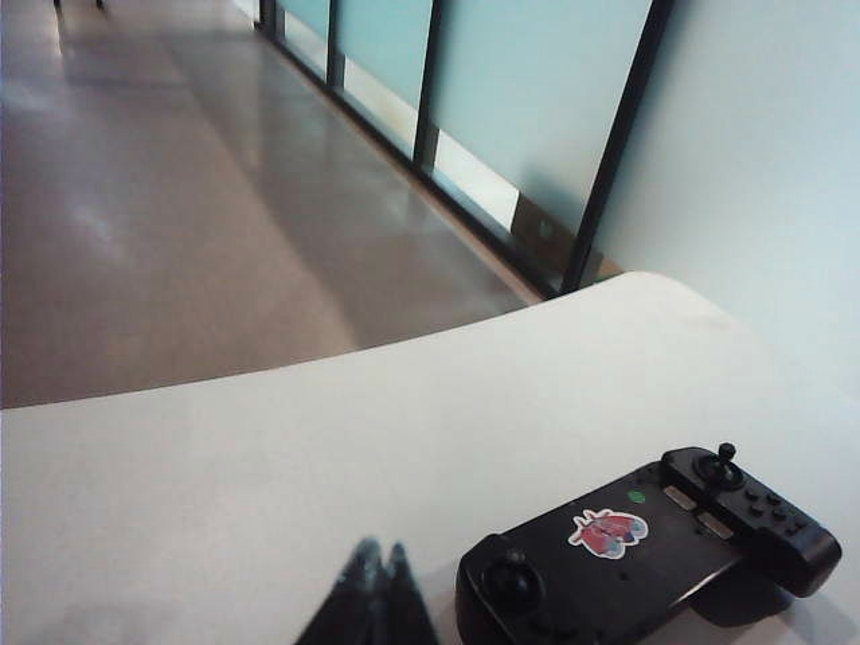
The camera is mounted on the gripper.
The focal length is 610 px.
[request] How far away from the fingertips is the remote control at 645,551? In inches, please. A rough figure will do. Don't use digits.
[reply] Eleven inches.
